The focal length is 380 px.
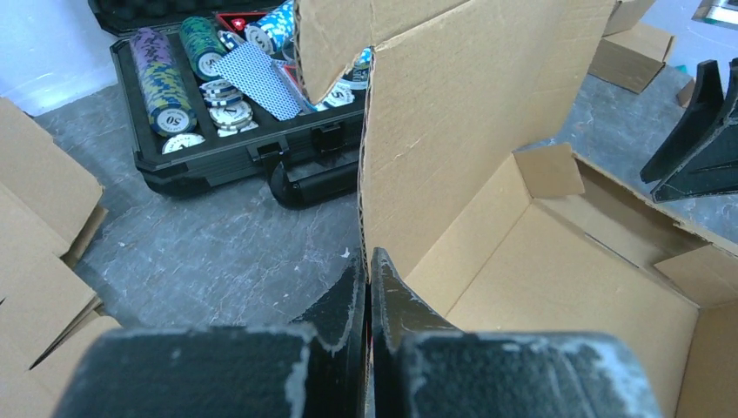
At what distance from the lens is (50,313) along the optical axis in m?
0.27

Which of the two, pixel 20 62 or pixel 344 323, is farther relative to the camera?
pixel 20 62

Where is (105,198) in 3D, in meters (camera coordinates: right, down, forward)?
(-0.254, -0.010, 0.352)

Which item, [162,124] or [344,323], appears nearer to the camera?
[344,323]

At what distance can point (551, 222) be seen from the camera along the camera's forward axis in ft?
1.28

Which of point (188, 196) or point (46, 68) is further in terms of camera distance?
point (46, 68)

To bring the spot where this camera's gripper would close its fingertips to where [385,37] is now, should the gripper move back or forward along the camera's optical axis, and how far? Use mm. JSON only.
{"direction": "back", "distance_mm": 25}

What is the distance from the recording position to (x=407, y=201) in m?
0.21

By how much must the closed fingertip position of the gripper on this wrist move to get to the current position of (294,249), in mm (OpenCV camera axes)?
(-71, 17, 194)

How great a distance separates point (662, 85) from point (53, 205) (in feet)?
2.48

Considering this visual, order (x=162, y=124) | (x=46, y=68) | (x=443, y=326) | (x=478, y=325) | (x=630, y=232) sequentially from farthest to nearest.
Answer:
(x=46, y=68) > (x=630, y=232) > (x=162, y=124) > (x=478, y=325) > (x=443, y=326)

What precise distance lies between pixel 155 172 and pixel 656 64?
2.025ft

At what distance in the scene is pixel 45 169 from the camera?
0.30m

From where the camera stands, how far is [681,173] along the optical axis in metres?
0.33

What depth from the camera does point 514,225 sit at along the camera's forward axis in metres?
0.38

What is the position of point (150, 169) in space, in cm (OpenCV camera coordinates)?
(-18.4, -3.3, 30.6)

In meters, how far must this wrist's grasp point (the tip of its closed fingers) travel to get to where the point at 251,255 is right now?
0.22

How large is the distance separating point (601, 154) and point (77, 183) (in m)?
0.54

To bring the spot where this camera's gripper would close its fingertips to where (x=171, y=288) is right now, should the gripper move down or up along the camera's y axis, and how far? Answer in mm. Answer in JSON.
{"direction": "down", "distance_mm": 47}

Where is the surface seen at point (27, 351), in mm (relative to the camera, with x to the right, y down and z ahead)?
(-239, 97, 257)

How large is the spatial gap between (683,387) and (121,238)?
0.49 m

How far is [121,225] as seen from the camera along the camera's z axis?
33.9 centimetres

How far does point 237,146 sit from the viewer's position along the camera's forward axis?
0.33 m

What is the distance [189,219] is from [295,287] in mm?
123

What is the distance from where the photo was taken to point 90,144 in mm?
385

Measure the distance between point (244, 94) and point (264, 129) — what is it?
0.229ft

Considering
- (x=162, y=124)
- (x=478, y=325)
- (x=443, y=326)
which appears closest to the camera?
(x=443, y=326)
